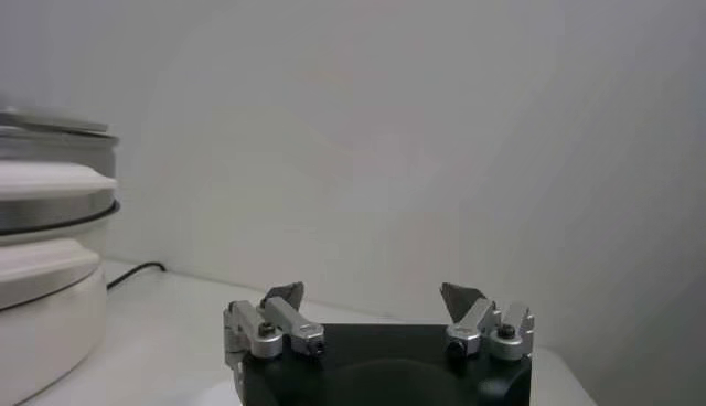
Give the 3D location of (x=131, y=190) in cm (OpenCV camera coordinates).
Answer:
(-38.3, -2.9, 61.7)

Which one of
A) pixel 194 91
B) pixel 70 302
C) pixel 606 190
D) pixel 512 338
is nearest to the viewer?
pixel 512 338

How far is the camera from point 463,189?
507 millimetres

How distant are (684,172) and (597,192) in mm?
100

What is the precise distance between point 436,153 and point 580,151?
184 millimetres

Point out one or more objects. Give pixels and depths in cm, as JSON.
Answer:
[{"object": "steamer", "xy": [44, 211], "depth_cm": 26.8}]

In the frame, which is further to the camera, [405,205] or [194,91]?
[194,91]

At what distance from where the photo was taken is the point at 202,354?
38.2 cm

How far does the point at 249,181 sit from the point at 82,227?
0.931 ft

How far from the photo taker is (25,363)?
278 mm

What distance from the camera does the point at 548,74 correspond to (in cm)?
47.1

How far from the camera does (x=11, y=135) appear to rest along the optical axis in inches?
9.56

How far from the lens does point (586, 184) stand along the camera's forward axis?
474 millimetres

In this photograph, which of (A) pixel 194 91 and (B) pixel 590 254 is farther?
(A) pixel 194 91

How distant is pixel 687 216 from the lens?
45.6 cm

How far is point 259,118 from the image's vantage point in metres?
0.560

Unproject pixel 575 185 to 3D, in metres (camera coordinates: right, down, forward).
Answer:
(0.286, -0.028, 0.477)

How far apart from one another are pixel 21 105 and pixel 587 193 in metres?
0.927
